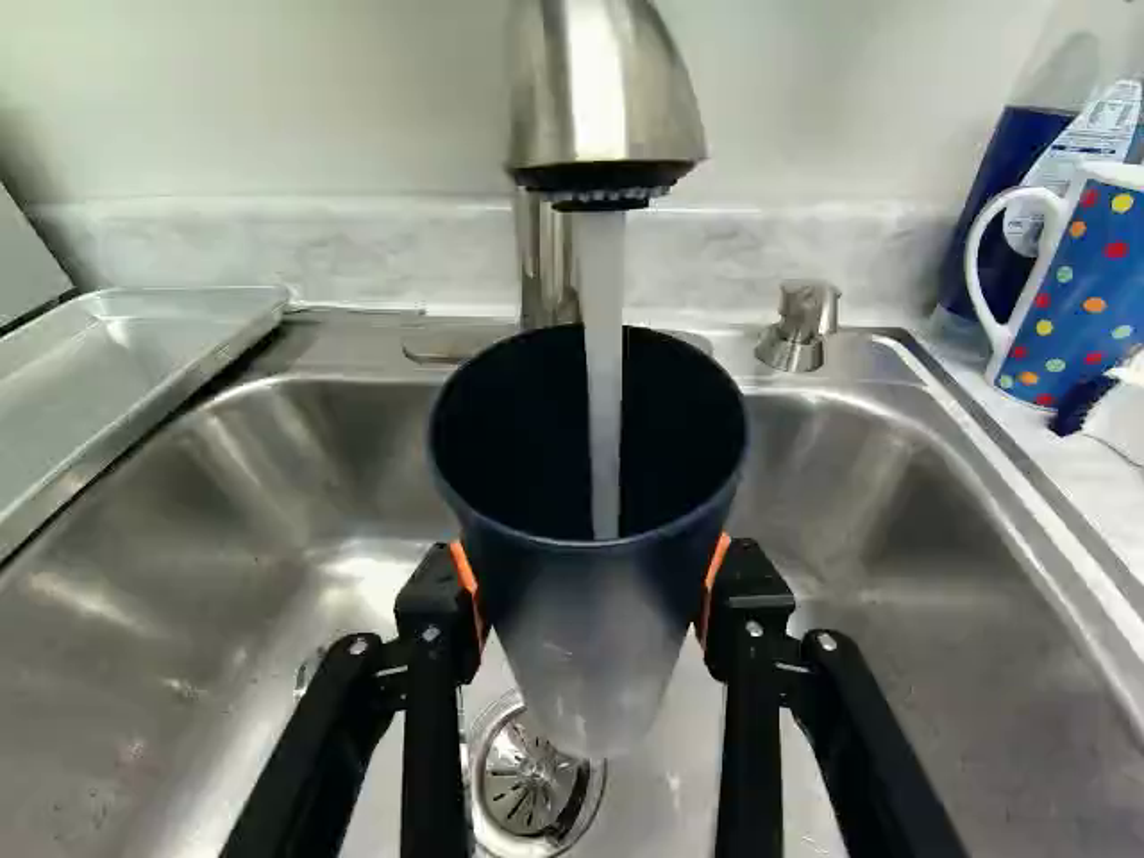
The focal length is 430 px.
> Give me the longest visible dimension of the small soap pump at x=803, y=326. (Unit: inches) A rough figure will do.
3 inches
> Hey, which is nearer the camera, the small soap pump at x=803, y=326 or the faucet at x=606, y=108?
the faucet
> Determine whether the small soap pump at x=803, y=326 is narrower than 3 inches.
yep
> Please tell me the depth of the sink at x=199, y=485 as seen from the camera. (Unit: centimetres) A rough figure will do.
31 centimetres
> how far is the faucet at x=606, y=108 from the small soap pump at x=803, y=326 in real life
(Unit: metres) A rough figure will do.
0.28 metres
